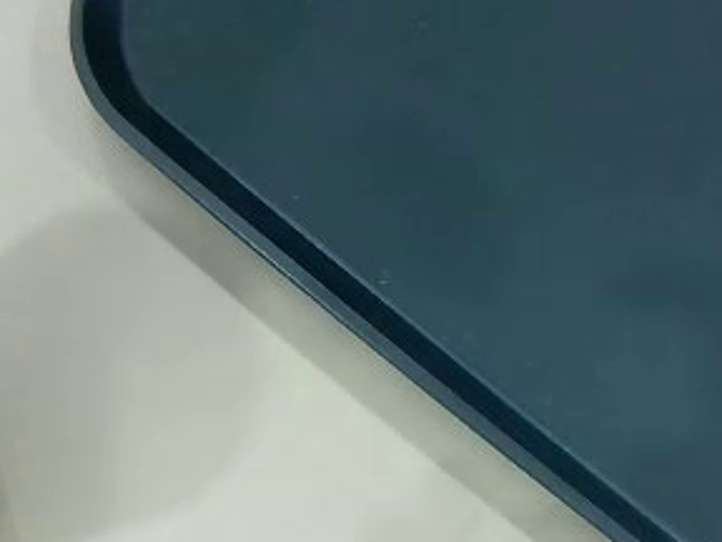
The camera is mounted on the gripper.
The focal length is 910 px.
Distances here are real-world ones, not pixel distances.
Q: Straight-line distance, point <377, 304> to point <417, 126>?
A: 5.7 centimetres
Q: the depth at point <525, 204>?
A: 27.1 centimetres
Q: Checking: how far is point <169, 334> from my camera right now?
A: 26.1 centimetres
Q: Range to point <377, 304>?
A: 26.2 centimetres
Q: Compute the depth of point <444, 500> in camera coordinates.
A: 25.3 centimetres
Q: Camera distance of point <535, 385>?
A: 25.9 centimetres
